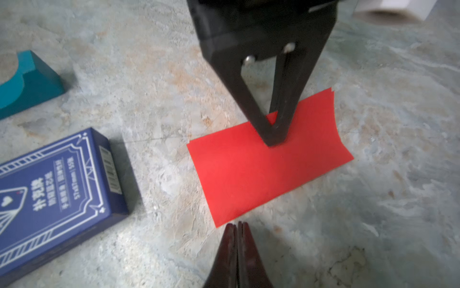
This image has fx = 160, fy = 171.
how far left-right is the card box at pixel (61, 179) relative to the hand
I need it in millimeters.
left 101
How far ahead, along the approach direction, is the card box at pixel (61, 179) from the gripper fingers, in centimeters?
1
